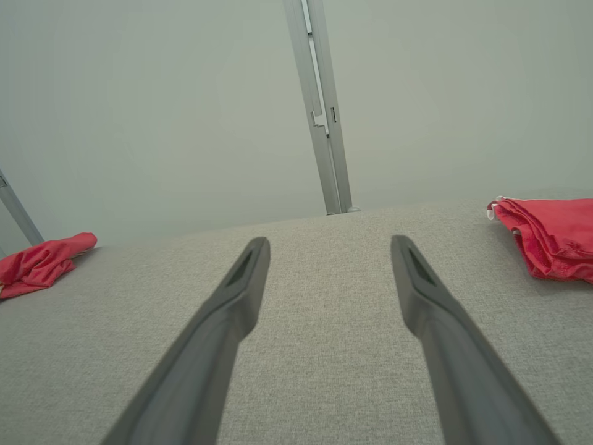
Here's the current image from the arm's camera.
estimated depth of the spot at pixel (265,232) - 47 cm.
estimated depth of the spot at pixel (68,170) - 84 cm.
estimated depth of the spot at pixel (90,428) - 23 cm.
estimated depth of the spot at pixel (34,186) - 89 cm.
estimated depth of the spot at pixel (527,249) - 25 cm.
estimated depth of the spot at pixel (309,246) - 40 cm.
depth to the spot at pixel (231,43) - 64 cm.
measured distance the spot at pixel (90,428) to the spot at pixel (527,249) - 38 cm.
